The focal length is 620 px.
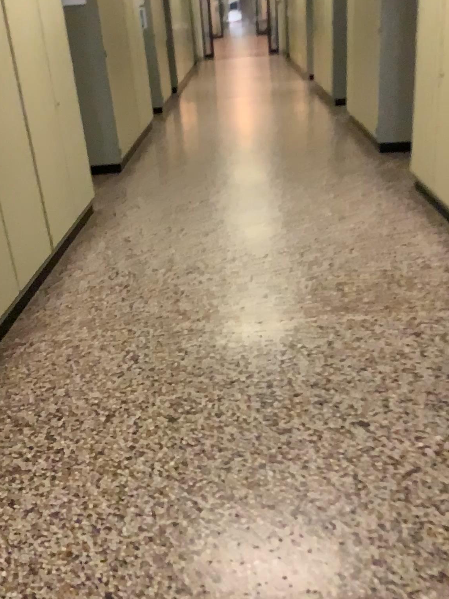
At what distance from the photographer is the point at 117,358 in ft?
9.53

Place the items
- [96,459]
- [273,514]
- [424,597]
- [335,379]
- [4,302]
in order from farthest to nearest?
[4,302]
[335,379]
[96,459]
[273,514]
[424,597]

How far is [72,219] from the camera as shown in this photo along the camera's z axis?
4.46 metres

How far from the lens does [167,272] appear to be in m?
3.82

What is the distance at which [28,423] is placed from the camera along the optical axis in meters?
2.50

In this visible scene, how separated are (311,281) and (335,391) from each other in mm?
1085

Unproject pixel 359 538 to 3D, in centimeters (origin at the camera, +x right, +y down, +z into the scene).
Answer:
(40, 71, 187)

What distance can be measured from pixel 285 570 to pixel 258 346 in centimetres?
125

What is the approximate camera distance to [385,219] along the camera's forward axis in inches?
171

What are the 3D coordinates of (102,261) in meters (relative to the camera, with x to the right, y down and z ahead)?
(-0.81, -0.26, 4.09)

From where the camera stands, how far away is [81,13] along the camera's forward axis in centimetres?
478

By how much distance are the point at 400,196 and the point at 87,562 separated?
375cm

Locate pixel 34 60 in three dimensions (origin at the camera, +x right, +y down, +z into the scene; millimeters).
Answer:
(-1156, -1453, 3696)

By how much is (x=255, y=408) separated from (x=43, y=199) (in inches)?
81.2

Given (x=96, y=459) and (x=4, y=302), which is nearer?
(x=96, y=459)

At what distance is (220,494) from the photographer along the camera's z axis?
2.07m

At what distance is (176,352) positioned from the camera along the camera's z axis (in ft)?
9.55

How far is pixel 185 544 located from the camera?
1892 mm

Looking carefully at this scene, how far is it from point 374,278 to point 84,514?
6.90 ft

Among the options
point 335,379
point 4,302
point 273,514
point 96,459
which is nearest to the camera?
point 273,514

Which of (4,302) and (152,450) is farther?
(4,302)

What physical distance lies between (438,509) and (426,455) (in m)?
0.25

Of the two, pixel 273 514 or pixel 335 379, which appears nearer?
pixel 273 514
